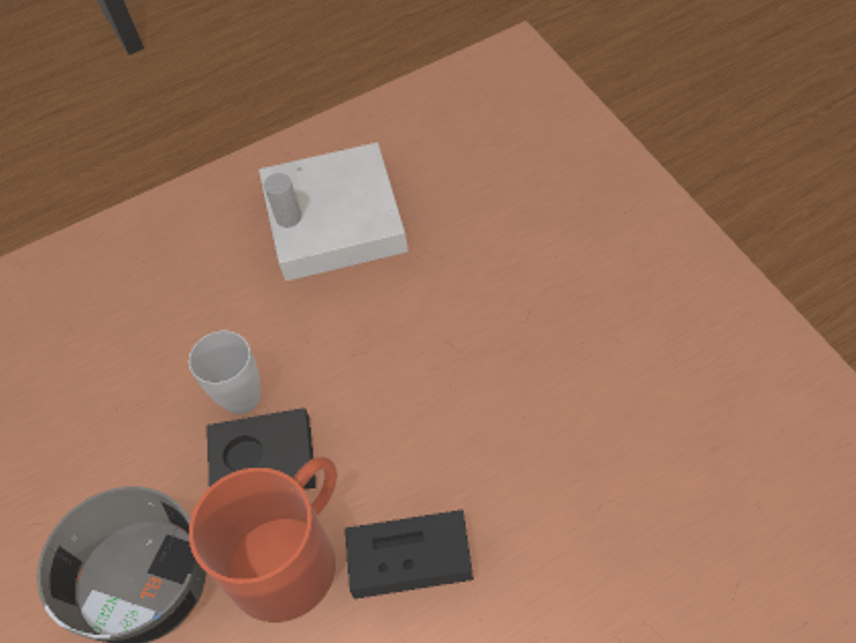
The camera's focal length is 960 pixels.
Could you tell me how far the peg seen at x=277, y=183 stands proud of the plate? 4.7 centimetres
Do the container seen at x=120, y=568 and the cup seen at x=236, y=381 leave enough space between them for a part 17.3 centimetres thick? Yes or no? no
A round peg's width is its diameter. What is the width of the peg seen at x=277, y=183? 2.5 centimetres
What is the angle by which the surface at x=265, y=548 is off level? 0°
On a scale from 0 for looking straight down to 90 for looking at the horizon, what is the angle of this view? 33°
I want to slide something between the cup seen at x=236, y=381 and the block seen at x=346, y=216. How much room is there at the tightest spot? 10.2 centimetres
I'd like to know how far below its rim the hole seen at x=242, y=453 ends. 1.0 centimetres
